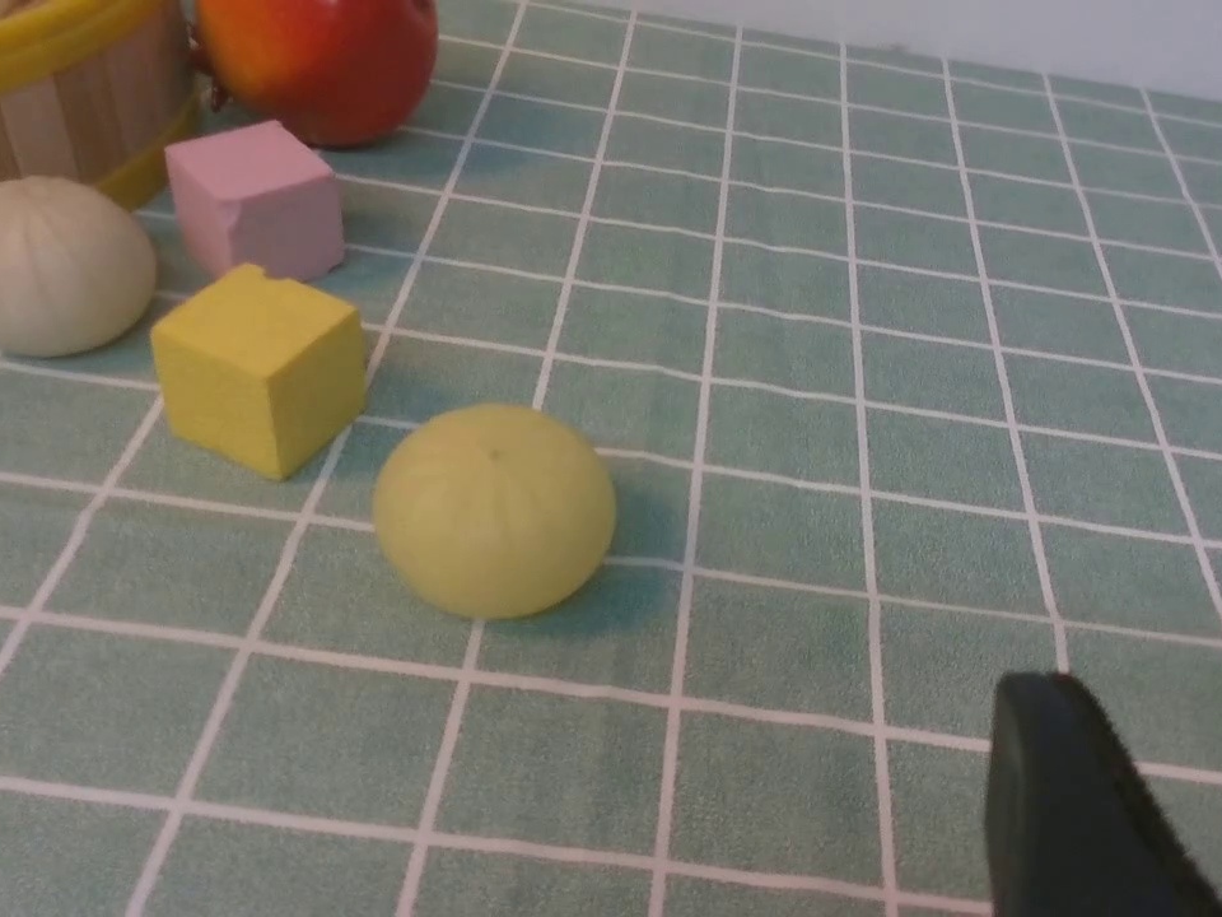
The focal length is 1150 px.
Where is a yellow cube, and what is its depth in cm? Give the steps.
Location: (261, 341)
Opposite edges: (159, 322), (359, 413)
Size in the image = √((359 - 159)² + (413 - 322)²) = 220 px
Real size ≈ 5.4 cm
Distance = focal length × real size / size in the image = 1150 × 5.4 / 220 = 28.2 cm
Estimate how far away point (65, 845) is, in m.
0.222
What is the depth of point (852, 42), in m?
0.546
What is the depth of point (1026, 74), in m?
0.550
